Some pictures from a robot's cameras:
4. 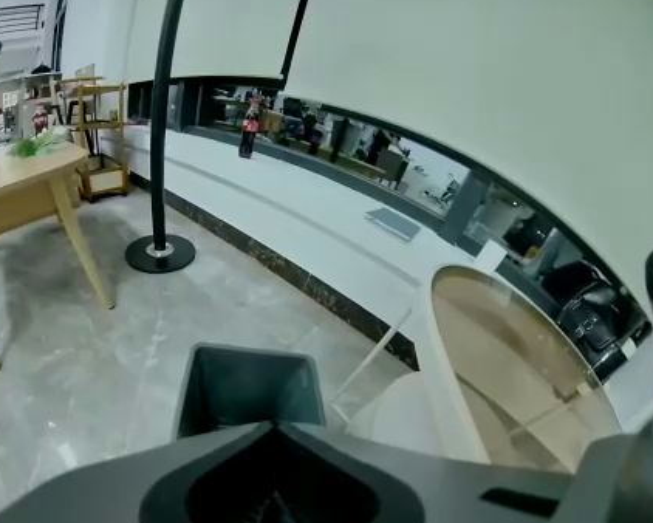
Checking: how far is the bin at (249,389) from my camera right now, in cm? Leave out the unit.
31.8
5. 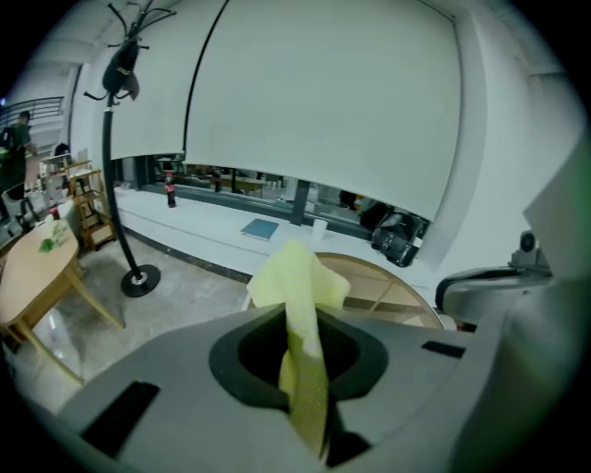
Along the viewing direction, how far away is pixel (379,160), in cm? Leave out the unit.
62.4
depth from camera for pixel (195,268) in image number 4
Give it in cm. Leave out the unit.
84.2
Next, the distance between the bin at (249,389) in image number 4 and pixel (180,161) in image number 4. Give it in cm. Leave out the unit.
123.5
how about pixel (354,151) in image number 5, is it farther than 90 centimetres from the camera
no
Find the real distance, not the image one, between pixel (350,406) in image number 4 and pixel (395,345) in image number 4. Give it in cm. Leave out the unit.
30.9
